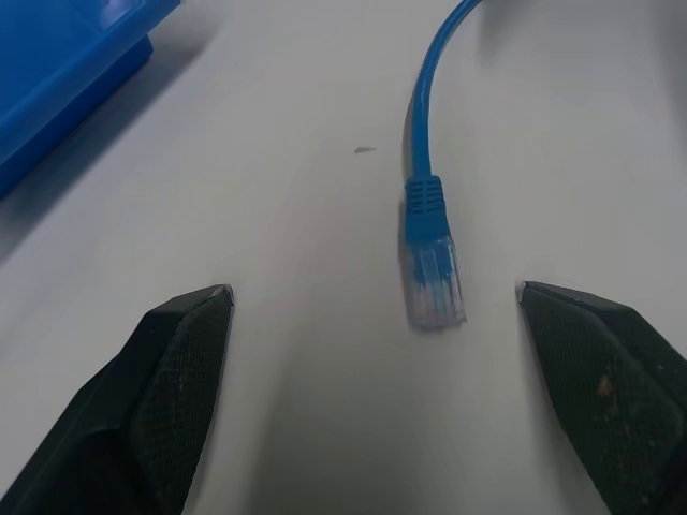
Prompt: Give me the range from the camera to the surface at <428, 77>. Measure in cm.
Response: 13.5 centimeters.

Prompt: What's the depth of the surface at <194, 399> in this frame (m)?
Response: 0.076 meters.

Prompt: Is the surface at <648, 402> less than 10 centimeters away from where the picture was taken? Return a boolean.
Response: True

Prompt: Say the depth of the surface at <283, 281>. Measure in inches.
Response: 4.2 inches.

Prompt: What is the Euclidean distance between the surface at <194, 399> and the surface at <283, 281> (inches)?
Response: 1.5 inches.

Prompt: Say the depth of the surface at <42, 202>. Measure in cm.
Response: 13.1 centimeters.

